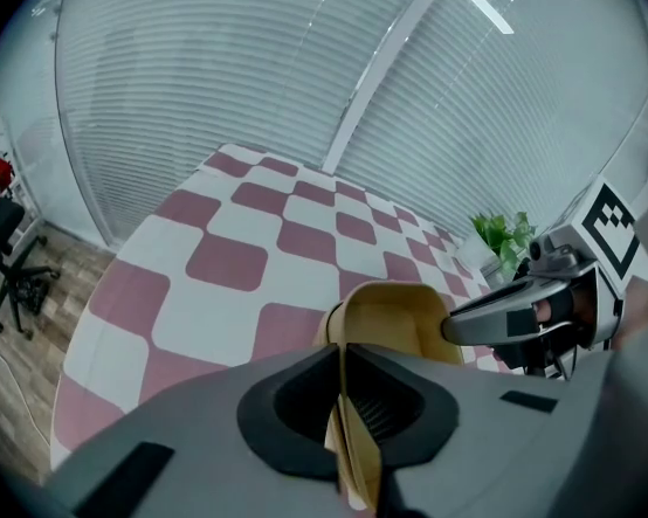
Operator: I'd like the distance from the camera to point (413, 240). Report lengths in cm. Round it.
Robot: 38
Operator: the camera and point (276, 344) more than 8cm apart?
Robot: yes
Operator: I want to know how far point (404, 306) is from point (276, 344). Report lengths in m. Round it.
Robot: 0.13
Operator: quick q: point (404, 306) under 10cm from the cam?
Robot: no
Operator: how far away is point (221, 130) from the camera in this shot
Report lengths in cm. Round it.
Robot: 36
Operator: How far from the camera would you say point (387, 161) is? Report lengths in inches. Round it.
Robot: 17
